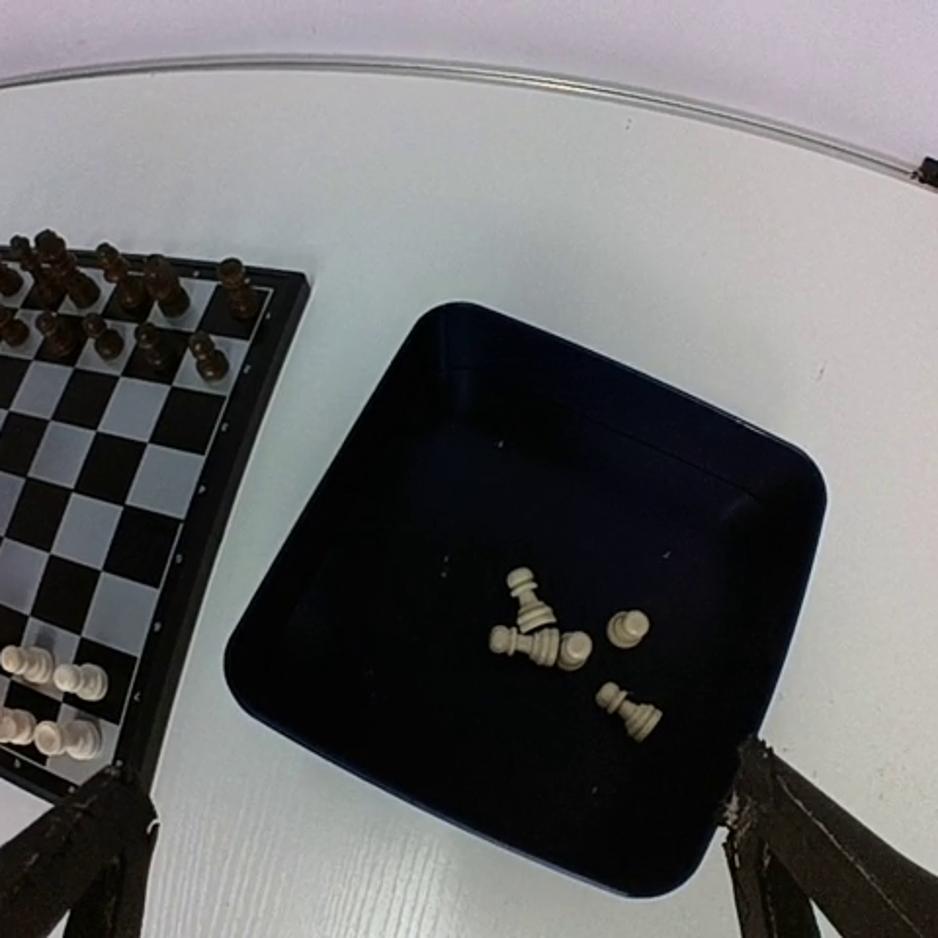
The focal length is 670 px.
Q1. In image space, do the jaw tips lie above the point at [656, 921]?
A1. yes

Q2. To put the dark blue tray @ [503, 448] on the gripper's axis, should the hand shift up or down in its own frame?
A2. down

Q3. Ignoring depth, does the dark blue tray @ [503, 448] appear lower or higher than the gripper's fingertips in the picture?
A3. higher

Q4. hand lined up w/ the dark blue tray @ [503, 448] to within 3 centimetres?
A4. no

